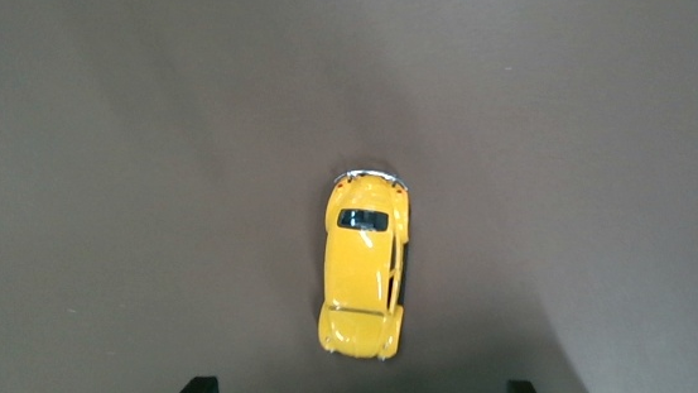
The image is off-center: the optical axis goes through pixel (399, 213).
Relative to the gripper's fingertips, what are the x, y and z of the car? Camera axes x right, y down, z forward; units inches.
(-0.3, -1.2, 3.6)
